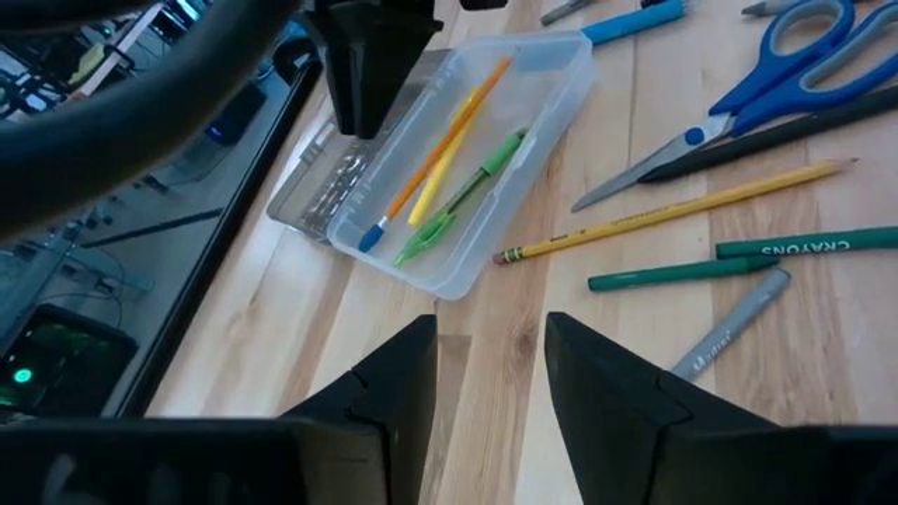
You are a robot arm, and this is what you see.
Question: how far to the box near (463,156) from gripper tips in each direction
(in inches)
Answer: left by 0.1 inches, up by 0.2 inches, forward by 11.1 inches

Question: Is the gripper lined up with the yellow pencil near (438,169) to within 1.3 inches?
Answer: yes

Question: The yellow pencil near (438,169) is how far from the camera (inches)?
Answer: 14.4 inches

Question: How far in front of the end effector tip, along its axis, is the green pen near (470,190) (inches)?
Answer: 9.4 inches

